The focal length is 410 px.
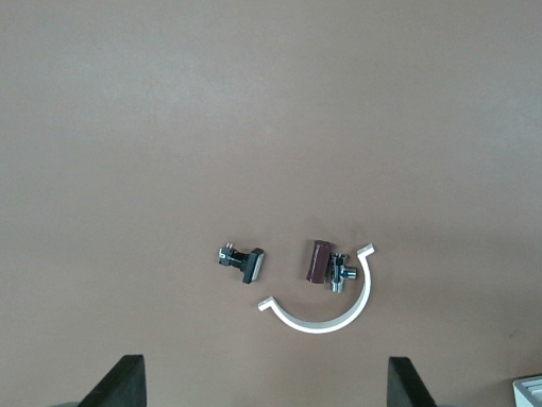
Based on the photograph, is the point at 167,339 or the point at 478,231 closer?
the point at 478,231

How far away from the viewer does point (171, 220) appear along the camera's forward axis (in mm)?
645

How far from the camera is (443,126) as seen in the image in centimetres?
58.8

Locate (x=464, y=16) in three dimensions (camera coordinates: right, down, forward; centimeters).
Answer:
(26.8, -25.8, 56.5)

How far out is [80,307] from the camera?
26.76 inches

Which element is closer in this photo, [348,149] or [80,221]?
[348,149]

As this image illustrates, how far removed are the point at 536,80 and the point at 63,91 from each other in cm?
68.5

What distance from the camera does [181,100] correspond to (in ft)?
2.028

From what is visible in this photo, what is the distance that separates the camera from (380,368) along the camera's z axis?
64.8 cm

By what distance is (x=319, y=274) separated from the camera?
610mm

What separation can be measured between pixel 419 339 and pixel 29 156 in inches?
26.47

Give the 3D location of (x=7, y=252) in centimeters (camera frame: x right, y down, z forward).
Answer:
(-42.3, 7.9, 67.7)

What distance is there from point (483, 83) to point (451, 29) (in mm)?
88

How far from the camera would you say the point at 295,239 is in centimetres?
63.1

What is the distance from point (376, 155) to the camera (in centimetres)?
60.2

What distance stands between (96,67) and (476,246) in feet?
2.053

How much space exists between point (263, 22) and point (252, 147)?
17.4 cm

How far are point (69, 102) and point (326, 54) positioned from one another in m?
0.386

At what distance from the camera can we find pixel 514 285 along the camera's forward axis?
610 millimetres

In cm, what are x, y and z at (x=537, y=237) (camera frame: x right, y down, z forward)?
(40.2, 5.1, 59.7)

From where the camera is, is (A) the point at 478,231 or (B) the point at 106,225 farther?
(B) the point at 106,225
